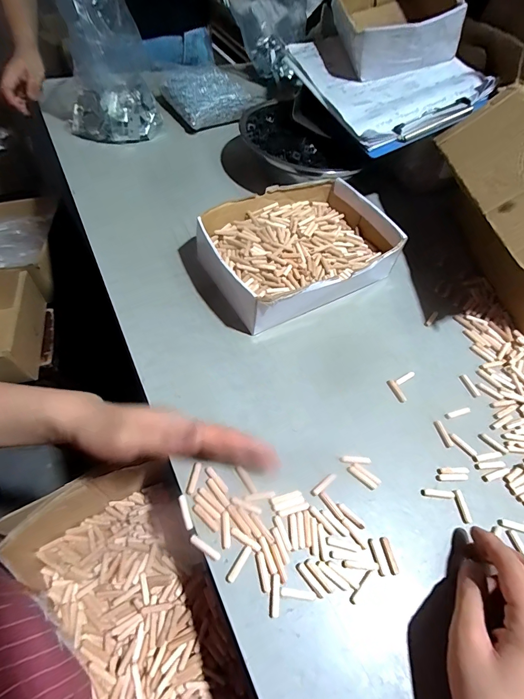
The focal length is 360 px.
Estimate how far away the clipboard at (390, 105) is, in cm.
57.2
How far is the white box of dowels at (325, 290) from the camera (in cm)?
49.3
